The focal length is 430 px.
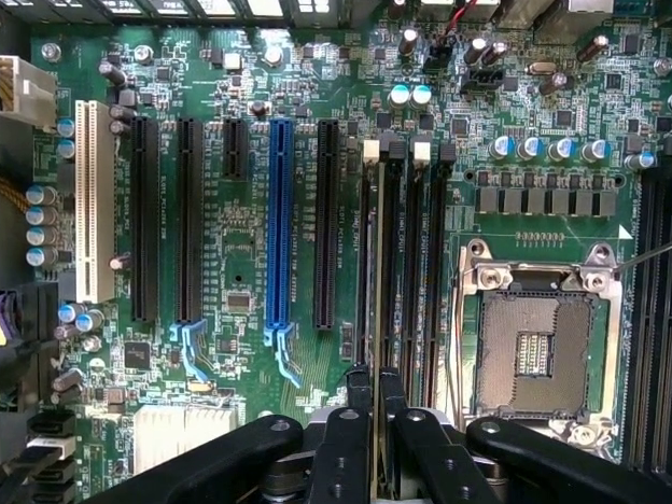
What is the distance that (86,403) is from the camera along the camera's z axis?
0.645ft

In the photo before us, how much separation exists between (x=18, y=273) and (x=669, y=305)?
0.289 m

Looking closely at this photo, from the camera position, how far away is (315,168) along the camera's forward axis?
189mm

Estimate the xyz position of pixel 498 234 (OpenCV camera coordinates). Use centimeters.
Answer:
(7.2, -0.8, 18.8)

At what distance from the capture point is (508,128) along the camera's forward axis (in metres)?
0.186

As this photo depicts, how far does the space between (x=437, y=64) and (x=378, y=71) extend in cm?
2.5

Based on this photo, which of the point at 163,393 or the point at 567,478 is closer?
the point at 567,478

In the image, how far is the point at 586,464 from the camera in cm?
8.6

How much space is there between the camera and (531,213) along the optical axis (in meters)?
0.187

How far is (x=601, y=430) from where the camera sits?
0.190 metres

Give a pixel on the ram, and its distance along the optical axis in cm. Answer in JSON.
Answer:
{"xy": [376, 262], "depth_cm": 18.7}

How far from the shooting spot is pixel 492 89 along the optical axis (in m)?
0.185

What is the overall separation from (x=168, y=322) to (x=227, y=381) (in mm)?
39

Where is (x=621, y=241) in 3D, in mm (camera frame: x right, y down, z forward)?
(128, -5, 188)

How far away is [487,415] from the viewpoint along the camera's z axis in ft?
0.625

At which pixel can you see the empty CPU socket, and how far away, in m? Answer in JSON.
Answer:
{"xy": [533, 351], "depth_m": 0.190}

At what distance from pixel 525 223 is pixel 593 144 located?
4.2 centimetres
